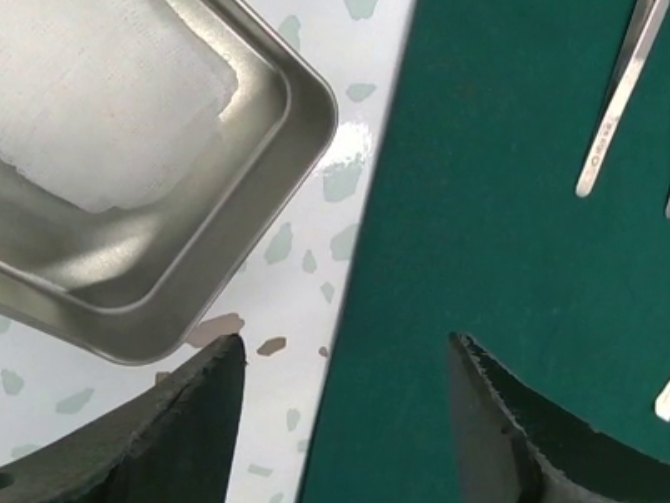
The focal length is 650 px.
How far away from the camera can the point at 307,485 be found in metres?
0.252

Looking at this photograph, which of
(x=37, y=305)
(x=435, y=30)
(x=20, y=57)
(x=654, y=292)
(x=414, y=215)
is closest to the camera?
(x=20, y=57)

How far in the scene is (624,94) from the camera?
0.825 feet

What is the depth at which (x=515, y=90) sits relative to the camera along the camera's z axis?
8.98 inches

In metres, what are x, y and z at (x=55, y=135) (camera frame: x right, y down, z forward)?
(-0.065, -0.027, 0.156)

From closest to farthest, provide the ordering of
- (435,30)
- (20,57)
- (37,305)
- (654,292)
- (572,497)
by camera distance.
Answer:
(572,497) → (20,57) → (37,305) → (435,30) → (654,292)

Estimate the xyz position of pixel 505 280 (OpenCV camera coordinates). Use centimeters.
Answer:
(7.0, 1.2, 26.2)

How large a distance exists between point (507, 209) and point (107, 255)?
146 mm

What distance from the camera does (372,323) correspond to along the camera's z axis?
23.7cm

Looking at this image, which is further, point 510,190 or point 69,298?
point 510,190

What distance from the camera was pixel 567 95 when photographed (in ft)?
0.791

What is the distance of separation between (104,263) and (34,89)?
52 mm

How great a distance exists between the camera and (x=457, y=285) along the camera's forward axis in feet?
0.823

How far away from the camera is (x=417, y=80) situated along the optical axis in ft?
0.680

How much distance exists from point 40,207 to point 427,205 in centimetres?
12.2

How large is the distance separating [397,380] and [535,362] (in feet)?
0.257

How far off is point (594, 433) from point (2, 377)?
0.156 meters

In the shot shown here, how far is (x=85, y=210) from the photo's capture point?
175 mm

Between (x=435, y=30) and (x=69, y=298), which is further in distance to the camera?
(x=435, y=30)

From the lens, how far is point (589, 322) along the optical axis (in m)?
0.302

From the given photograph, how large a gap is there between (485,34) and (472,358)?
132mm

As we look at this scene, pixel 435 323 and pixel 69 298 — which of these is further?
pixel 435 323

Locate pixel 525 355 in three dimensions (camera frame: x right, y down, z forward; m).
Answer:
(0.086, 0.047, 0.287)
